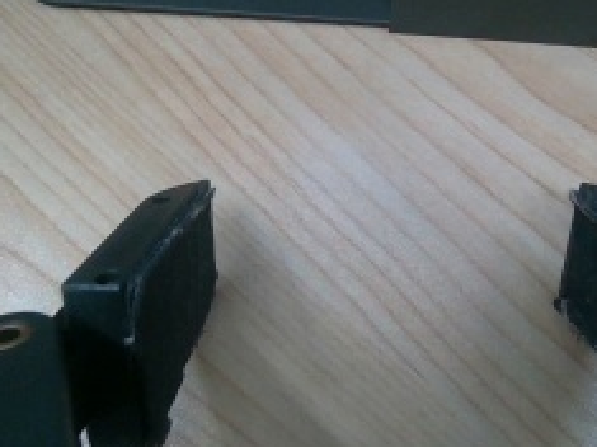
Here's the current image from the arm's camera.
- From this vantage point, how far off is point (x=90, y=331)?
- ~6.6 cm
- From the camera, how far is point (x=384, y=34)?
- ~13.6 cm
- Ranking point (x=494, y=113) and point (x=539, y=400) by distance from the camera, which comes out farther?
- Point (x=494, y=113)
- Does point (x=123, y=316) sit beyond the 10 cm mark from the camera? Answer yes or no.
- No
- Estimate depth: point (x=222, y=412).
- ~9.8 cm
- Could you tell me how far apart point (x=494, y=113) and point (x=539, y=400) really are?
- ~6.3 cm
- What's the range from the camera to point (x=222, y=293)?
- ~10.8 cm
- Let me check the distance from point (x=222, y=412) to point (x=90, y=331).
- ~3.9 cm
